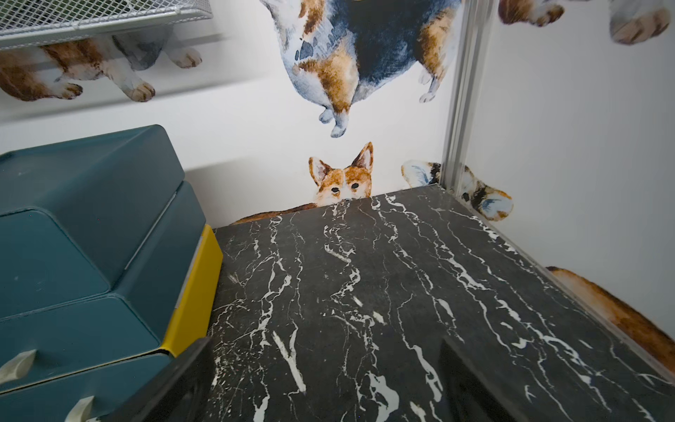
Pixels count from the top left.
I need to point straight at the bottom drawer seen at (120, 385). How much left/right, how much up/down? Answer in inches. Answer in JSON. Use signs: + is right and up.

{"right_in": -8.3, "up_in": -6.4}

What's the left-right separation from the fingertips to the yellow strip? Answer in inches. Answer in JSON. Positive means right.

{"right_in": -6.3}

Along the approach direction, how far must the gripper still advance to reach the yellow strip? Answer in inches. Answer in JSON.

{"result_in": 4.9}

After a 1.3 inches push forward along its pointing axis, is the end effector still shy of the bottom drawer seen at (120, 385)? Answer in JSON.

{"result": true}

